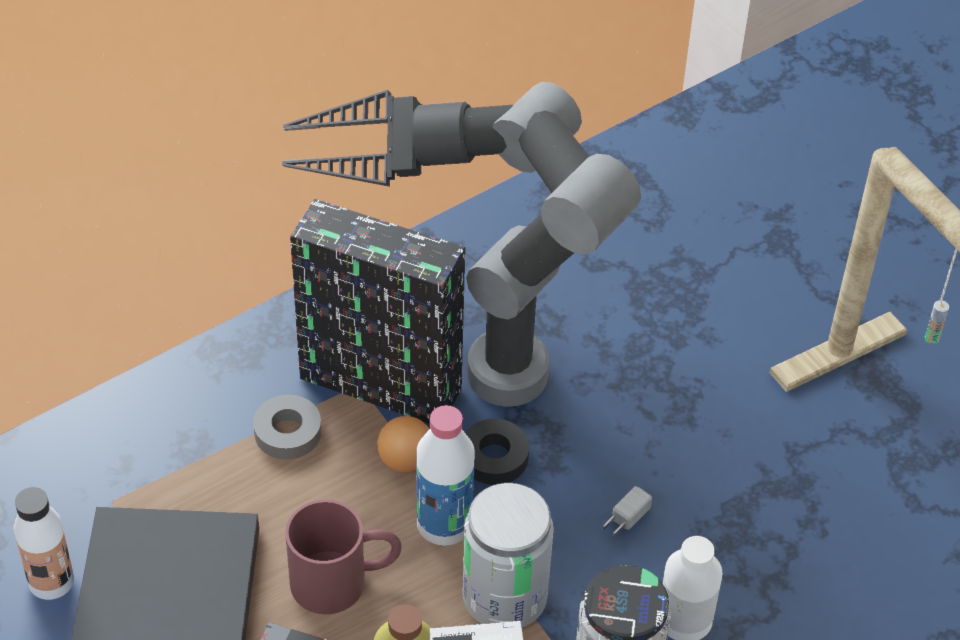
* **spatial distance the spot at (873, 91) to the jar at (507, 555):** 0.89 metres
* **measured depth of the spot at (873, 91):** 2.46 metres
* **measured depth of the jar at (507, 555):** 1.86 metres
* **distance from camera to the mug at (327, 541):** 1.99 metres
* **depth at the bottle at (692, 588):** 1.89 metres
